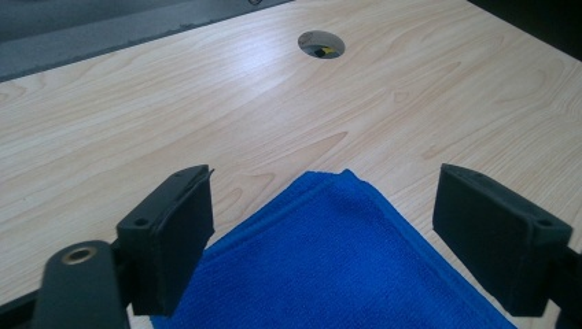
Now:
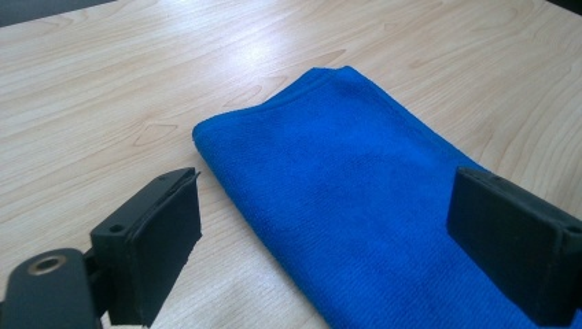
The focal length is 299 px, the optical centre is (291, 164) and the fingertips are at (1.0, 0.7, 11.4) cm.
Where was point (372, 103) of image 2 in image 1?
[376, 225]
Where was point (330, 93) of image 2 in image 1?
[324, 210]
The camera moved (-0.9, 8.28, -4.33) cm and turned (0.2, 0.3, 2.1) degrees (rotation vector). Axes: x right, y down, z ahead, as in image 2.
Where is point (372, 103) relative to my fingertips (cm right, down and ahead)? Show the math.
Same point in image 1: (376, 225)
Lens distortion: small
Without the rotation = (376, 225) rotated by (-0.2, -0.3, -2.1) degrees = (377, 223)
Parallax in y = 223 − 103 = 120 px
Pixels from centre = 223 − 164 = 59 px
Depth = (focal length × move down − pixels from centre × move ahead) ÷ parallax = (299 × 8.28 − 59 × (-4.33)) ÷ 120 = (2475.72 − (-255.47)) ÷ 120 = 2731.19 ÷ 120 = 22.8 cm
Right of the camera = (x − centre x) × depth ÷ focal length = (372 − 291) × 22.8 ÷ 299 = 6.2 cm
Down from the camera = (y − centre y) × depth ÷ focal length = (103 − 164) × 22.8 ÷ 299 = -4.7 cm
Offset = (right, down, depth) − fingertips = (6.2, -4.7, 22.8) − (1.0, 0.7, 11.4) = (5.2, -5.4, 11.4) cm
Would closing now pinch that exact spot? no
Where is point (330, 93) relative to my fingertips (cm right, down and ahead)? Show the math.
Same point in image 1: (324, 210)
Lens distortion: small
Without the rotation = (324, 210) rotated by (-0.2, -0.3, -2.1) degrees = (324, 210)
Parallax in y = 210 − 93 = 117 px
Pixels from centre = 210 − 164 = 46 px
Depth = (focal length × move down − pixels from centre × move ahead) ÷ parallax = (299 × 8.28 − 46 × (-4.33)) ÷ 117 = (2475.72 − (-199.18)) ÷ 117 = 2674.9 ÷ 117 = 22.9 cm
Right of the camera = (x − centre x) × depth ÷ focal length = (330 − 291) × 22.9 ÷ 299 = 3.0 cm
Down from the camera = (y − centre y) × depth ÷ focal length = (93 − 164) × 22.9 ÷ 299 = -5.4 cm
Offset = (right, down, depth) − fingertips = (3.0, -5.4, 22.9) − (1.0, 0.7, 11.4) = (2.0, -6.1, 11.5) cm
Would closing now pinch that exact spot? no
